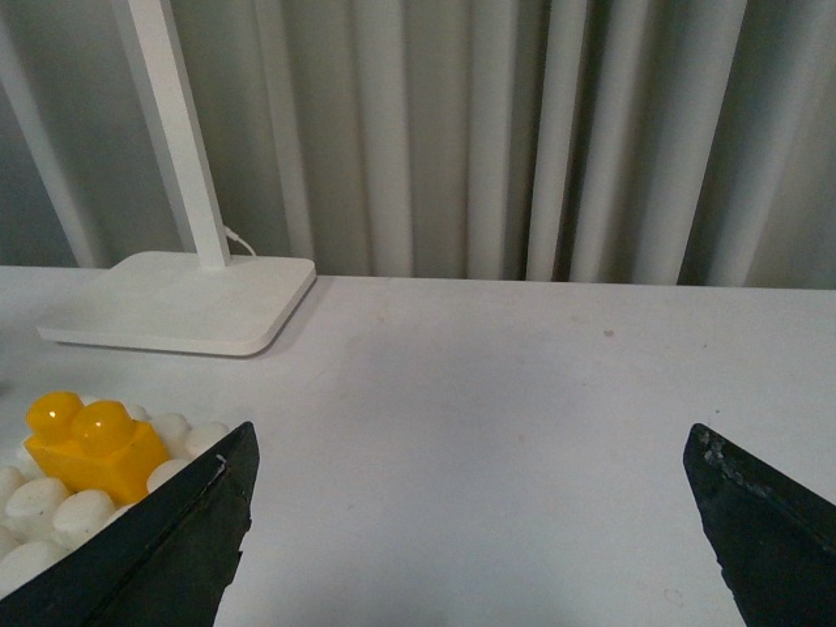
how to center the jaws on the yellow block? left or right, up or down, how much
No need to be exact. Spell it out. left sixteen centimetres, then down eleven centimetres
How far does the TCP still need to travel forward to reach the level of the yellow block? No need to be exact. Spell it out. eleven centimetres
